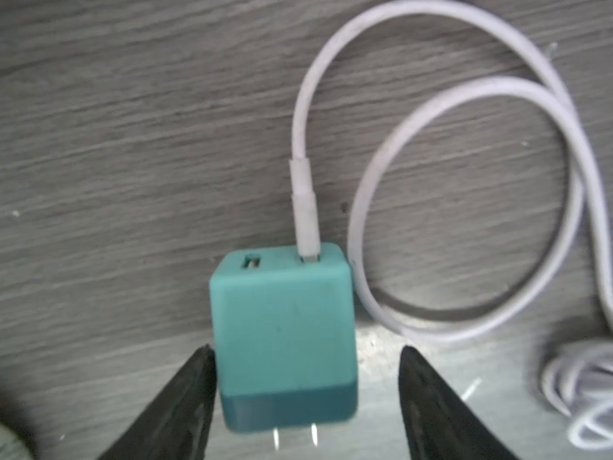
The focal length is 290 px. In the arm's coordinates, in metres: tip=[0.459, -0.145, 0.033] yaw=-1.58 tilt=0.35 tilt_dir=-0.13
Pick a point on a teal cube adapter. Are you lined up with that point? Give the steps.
Teal cube adapter: pixel (282, 334)
Going straight down, the gripper lands at: (300, 365)
Offset right in the picture ≈ -0.005 m
Offset up in the picture ≈ 0.022 m
Picture right, in the arm's axes = (cos(yaw), sin(yaw)) = (cos(-1.58), sin(-1.58)) = (-0.009, -1.000)
Picture up, in the arm's axes = (-sin(yaw), cos(yaw)) = (1.000, -0.009)
Move = offset right × picture right + offset up × picture up = -0.005 × (-0.009, -1.000) + 0.022 × (1.000, -0.009) = (0.022, 0.005) m
Goal = tip + move = (0.459, -0.145) + (0.022, 0.005) = (0.481, -0.140) m
Distance to move = √(0.022² + 0.005²) = 0.023 m
Lined up (within 0.02 m)? 0.023 ≥ 0.02, so no
